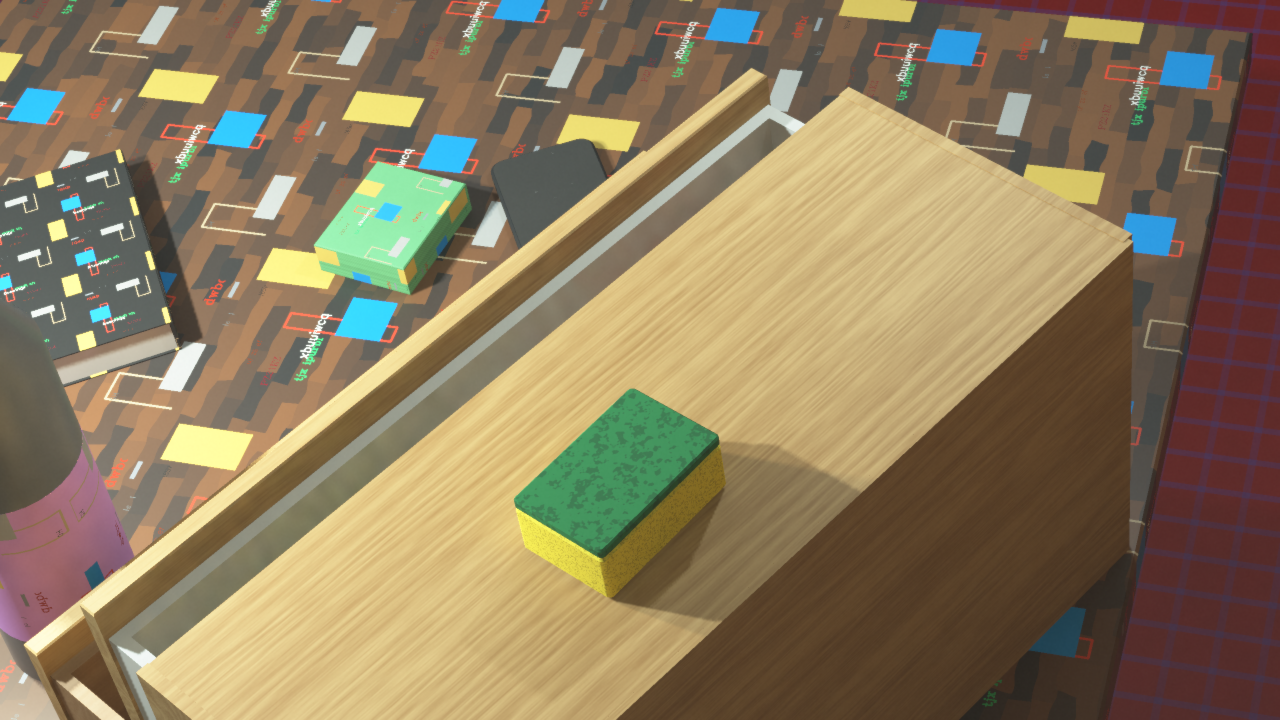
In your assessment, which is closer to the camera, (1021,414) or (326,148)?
(1021,414)

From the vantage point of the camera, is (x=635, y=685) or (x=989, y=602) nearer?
(x=635, y=685)

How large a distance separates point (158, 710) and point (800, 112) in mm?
737

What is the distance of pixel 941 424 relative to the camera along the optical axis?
4.234 ft

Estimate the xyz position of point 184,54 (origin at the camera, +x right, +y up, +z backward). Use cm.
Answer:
(-33.2, 22.2, -194.7)

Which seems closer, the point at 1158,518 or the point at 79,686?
the point at 79,686

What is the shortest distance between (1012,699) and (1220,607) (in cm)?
114.2

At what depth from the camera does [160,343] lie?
5.682ft

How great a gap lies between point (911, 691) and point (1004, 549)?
0.089 meters

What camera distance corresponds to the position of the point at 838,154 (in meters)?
1.424

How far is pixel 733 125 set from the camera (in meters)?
1.487

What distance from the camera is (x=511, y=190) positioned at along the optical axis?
1.791 meters

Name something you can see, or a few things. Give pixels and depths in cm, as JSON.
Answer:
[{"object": "sponge", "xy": [620, 492], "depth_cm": 123.3}]

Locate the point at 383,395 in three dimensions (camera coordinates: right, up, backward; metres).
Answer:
(-0.131, -0.018, -1.368)

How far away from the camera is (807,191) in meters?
1.407

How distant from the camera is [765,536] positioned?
125.2cm

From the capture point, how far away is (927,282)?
1.351 metres

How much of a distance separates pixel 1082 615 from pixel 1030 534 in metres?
0.103
